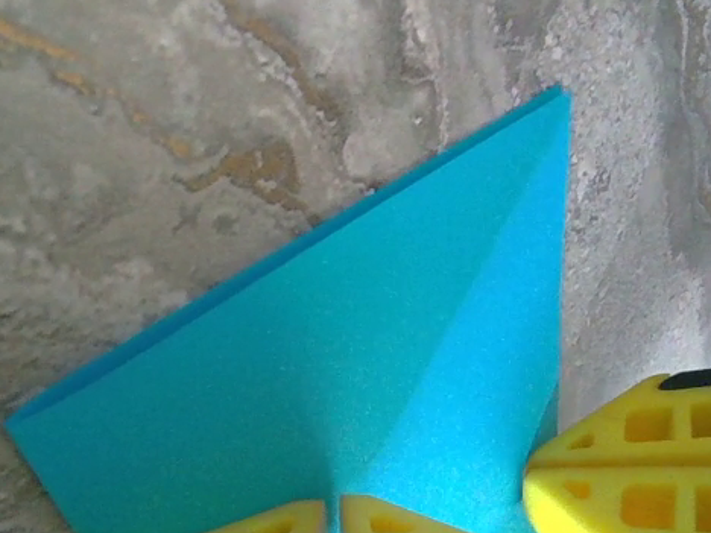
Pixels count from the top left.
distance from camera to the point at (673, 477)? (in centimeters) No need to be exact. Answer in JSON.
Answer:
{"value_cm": 12}
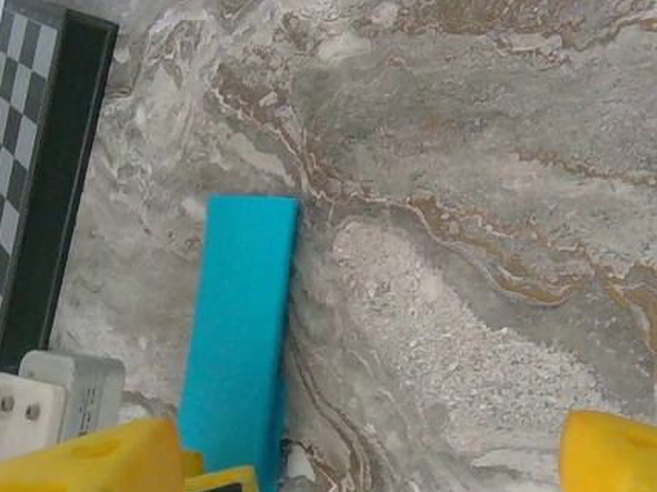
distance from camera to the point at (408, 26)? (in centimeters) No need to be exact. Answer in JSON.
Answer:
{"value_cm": 28}
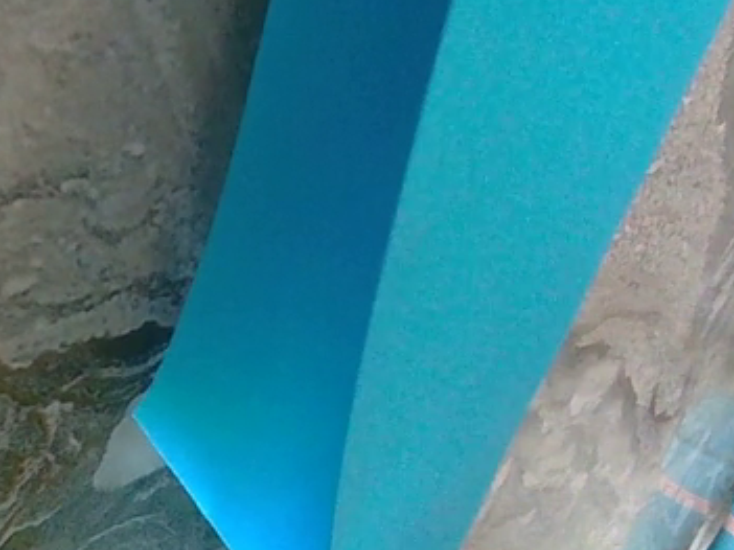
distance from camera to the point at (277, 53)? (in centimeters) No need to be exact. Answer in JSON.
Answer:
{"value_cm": 7}
